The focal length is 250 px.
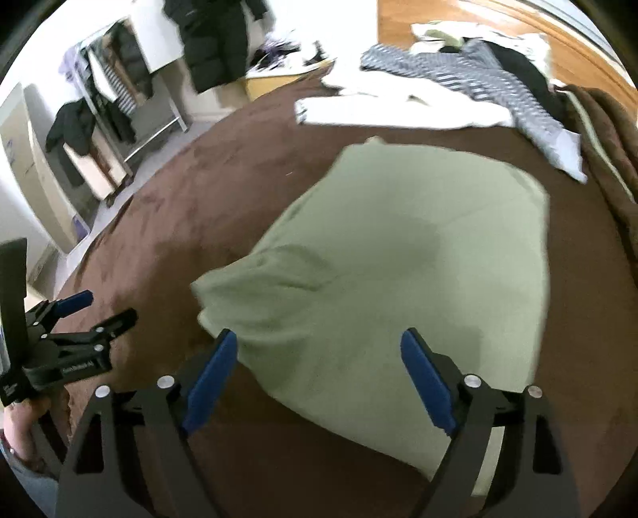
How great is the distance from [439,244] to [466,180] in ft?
0.293

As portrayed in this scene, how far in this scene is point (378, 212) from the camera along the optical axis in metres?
0.205

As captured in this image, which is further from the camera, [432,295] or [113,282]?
[113,282]

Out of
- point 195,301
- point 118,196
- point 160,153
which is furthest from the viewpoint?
point 160,153

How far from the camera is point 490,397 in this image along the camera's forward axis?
5.8cm

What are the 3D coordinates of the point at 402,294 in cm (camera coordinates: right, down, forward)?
(6.2, 2.2, 17.1)

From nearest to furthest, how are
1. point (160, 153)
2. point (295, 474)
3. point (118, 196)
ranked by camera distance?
point (295, 474)
point (118, 196)
point (160, 153)

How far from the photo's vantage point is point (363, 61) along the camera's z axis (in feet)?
1.789

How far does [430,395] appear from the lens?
77 millimetres

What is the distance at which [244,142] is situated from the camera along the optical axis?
0.399 meters

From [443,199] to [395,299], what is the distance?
0.111 meters

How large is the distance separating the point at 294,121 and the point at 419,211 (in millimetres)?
352

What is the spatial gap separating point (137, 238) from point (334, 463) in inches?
15.39

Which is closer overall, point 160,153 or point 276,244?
point 276,244

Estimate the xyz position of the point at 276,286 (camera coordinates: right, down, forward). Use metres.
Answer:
(-0.031, 0.017, 0.182)

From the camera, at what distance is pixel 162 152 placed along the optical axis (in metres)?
1.455

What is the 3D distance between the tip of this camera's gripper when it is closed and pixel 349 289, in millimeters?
58

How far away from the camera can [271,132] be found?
0.409 m

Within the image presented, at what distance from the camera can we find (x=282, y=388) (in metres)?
0.156

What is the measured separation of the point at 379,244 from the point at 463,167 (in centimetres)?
14.1

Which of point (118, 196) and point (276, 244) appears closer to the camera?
point (276, 244)

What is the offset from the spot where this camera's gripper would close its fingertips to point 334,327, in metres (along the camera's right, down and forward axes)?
(0.010, 0.008, 0.037)

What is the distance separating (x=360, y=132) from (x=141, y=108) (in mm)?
1889

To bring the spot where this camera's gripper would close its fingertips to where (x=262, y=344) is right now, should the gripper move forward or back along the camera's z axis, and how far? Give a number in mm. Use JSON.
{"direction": "forward", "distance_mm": 34}

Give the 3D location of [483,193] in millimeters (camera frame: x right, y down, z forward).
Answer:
(166, -72, 199)

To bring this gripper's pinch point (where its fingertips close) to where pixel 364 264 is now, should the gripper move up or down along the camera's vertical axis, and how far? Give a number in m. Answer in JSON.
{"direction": "up", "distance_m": 0.036}

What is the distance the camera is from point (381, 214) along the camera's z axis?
204 mm
